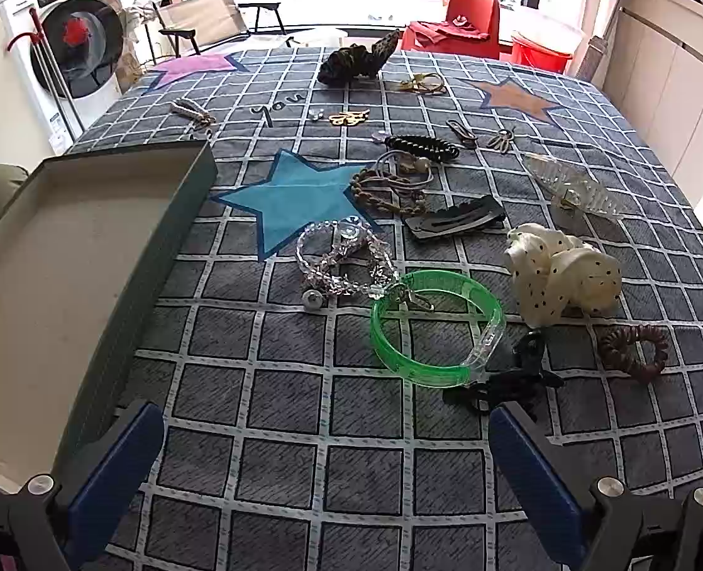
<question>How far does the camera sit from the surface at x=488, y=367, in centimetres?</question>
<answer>Roughly 20.8 cm from the viewpoint.</answer>
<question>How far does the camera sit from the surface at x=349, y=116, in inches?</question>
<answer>15.0 in.</answer>
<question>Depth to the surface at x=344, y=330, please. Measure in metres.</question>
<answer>It's about 0.221 m away.</answer>
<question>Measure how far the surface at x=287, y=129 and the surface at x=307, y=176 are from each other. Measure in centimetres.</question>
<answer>My estimate is 8.7 cm.</answer>
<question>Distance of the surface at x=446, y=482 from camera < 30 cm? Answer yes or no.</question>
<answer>yes</answer>
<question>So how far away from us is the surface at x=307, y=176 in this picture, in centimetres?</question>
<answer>It's 31.4 cm away.</answer>
